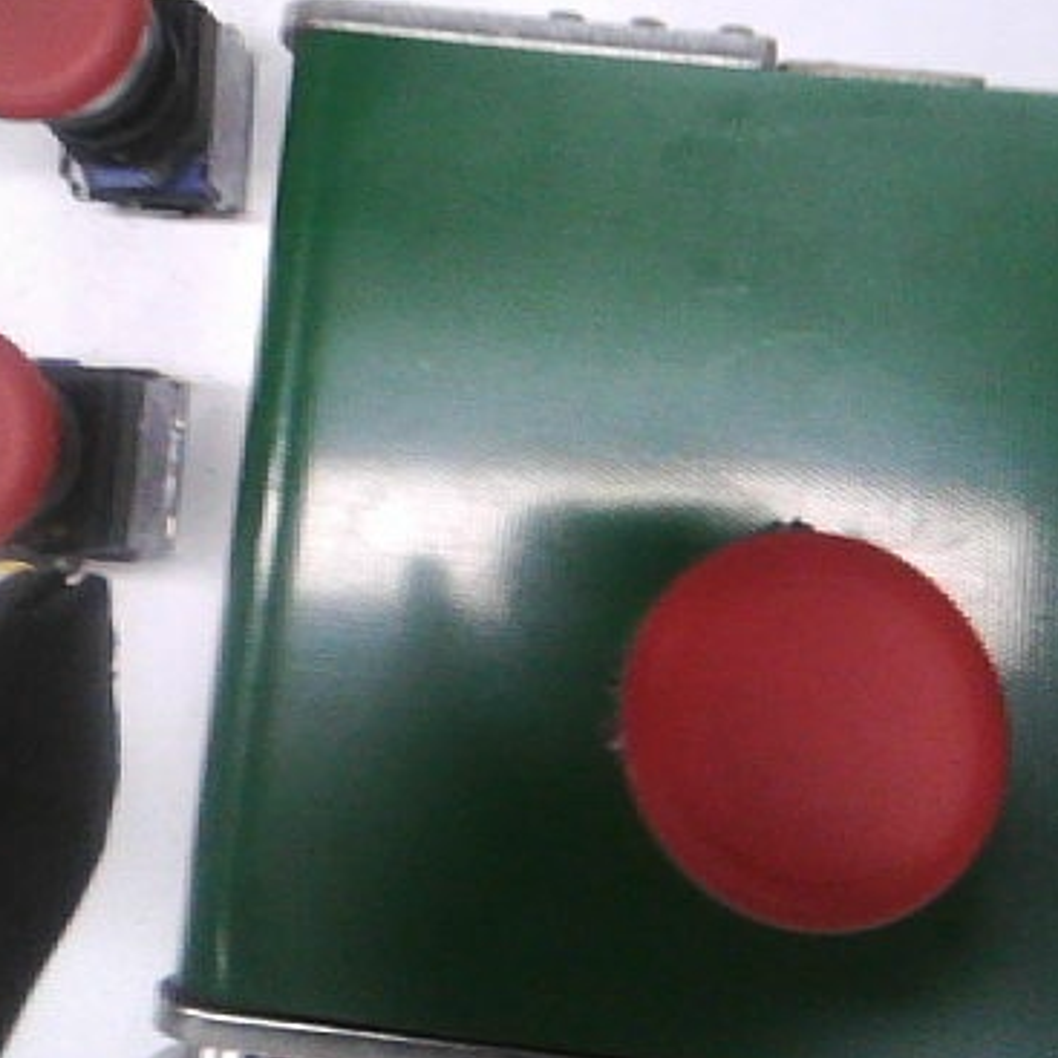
1. If you stretched a string from the green belt seen at 848,283 straight to the red button seen at 817,725, how long would it be (m)? Reply in plain English.
Between the green belt seen at 848,283 and the red button seen at 817,725, the distance is 0.102 metres.
2. Planning a pinch grasp on the red button seen at 817,725: how wide is it (m)? Reply in plain English.
The red button seen at 817,725 measures 0.036 metres across.
3. How far from the camera would you say the green belt seen at 848,283 is (m)? Reply in plain English.
Seen from the camera, the green belt seen at 848,283 lies at a depth of 0.220 metres.
4. What's the z-distance of the red button seen at 817,725 from the camera (m)? Reply in plain English.
The depth of the red button seen at 817,725 is 0.130 metres.
